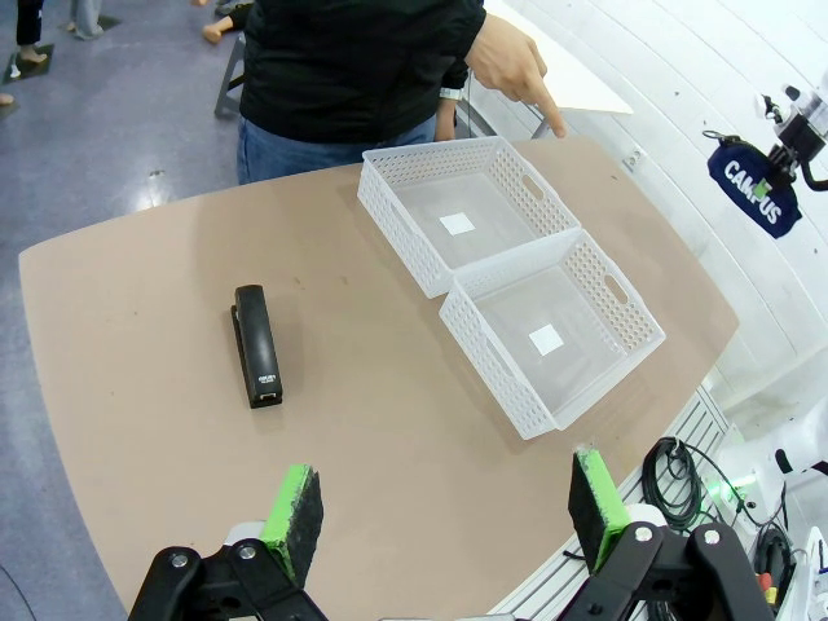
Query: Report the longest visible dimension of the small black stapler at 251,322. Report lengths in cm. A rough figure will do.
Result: 12 cm
